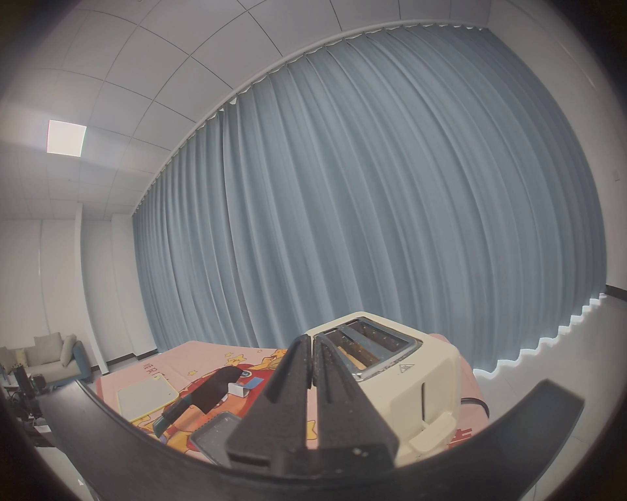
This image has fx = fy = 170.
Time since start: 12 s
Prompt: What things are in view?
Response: Toaster, curtain, table, sofa, ceiling light

Prompt: How far into the scene is pixel (308, 239), counting from the camera? Measure in centimetres. Just the number.
Response: 100.7

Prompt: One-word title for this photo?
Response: Toaster

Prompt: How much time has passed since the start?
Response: 12 seconds

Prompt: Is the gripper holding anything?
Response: No, its jaws are closed with nothing visible between them.

